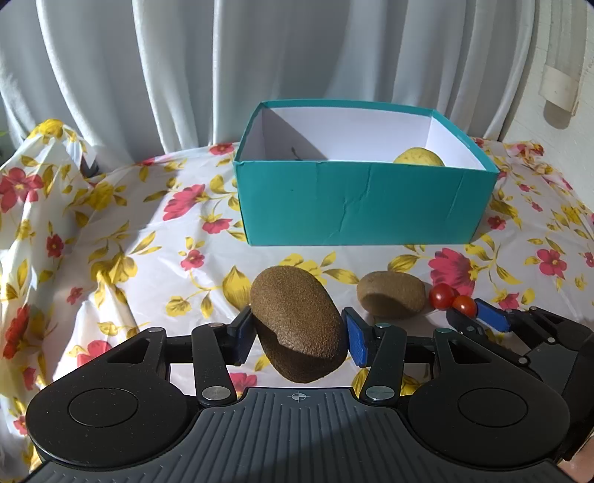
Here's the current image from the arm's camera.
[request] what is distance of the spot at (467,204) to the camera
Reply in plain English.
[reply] It's roughly 27cm from the lens.
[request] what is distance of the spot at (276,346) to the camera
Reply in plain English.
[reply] It's roughly 12cm from the lens.
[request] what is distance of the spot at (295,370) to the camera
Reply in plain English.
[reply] It's roughly 12cm from the lens.
